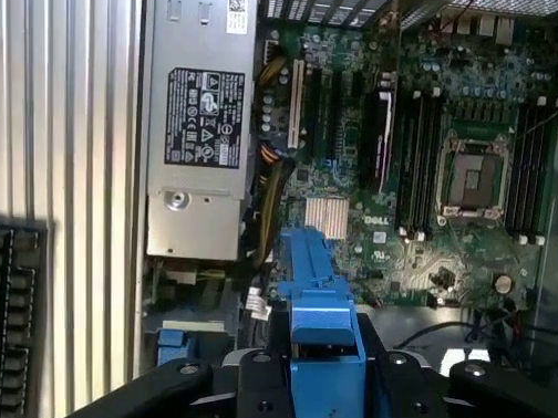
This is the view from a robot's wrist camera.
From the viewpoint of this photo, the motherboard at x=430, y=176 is 455 millimeters away.
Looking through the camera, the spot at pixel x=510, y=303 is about 488 millimeters away.
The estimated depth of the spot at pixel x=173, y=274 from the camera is 373 millimeters.
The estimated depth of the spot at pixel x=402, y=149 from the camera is 452 millimeters.
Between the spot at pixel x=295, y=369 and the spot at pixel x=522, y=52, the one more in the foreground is the spot at pixel x=295, y=369.
